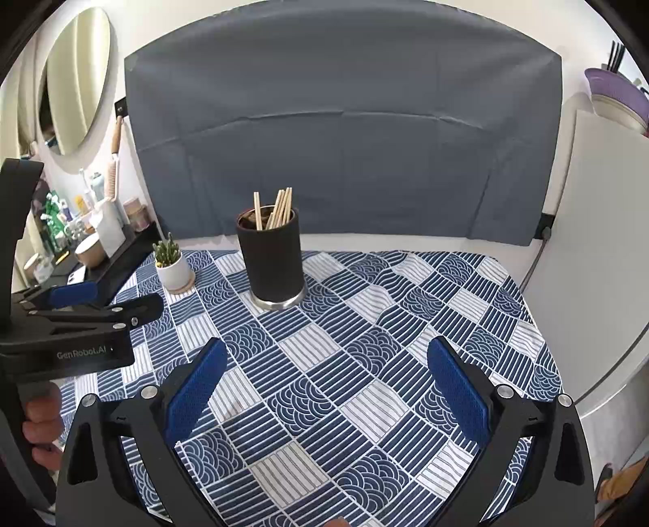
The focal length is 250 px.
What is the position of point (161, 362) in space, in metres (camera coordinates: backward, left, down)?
(-0.353, 0.287, 0.164)

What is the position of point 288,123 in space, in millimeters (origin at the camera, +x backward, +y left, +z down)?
(-468, 75, -316)

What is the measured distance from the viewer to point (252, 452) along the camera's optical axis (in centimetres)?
25.1

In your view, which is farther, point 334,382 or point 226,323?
point 226,323

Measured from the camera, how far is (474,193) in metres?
0.521

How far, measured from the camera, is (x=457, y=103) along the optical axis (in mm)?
394

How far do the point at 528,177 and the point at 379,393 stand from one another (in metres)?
0.640

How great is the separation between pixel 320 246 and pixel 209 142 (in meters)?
0.396

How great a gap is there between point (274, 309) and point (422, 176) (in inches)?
17.08

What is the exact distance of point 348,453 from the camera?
25.1cm

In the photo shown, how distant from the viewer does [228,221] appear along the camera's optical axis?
0.638 m

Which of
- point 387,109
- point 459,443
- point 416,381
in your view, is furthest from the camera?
point 387,109

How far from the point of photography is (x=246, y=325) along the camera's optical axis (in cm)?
42.4

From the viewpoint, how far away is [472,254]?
1.736ft

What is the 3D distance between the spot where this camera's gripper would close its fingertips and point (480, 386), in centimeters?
8.2

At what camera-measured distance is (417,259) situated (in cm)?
54.4

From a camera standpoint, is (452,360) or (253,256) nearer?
(452,360)

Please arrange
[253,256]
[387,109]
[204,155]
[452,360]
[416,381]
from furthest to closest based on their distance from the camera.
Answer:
[204,155] > [387,109] > [253,256] > [416,381] > [452,360]

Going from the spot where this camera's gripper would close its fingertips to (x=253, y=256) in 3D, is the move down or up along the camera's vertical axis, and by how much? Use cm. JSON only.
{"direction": "up", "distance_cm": 5.7}

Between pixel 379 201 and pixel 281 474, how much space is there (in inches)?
22.39

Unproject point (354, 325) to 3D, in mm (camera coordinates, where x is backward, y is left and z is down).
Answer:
(-420, -53, 96)

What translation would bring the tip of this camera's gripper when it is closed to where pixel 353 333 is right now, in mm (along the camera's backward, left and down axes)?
(-277, -49, 70)

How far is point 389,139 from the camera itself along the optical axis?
472 mm

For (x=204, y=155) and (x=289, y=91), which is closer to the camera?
(x=289, y=91)

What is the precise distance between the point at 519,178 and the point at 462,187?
18.1cm

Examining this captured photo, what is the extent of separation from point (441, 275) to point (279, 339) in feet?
1.197

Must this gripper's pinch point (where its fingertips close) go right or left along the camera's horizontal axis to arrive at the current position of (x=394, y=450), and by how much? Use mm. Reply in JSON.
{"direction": "right", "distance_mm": 90}
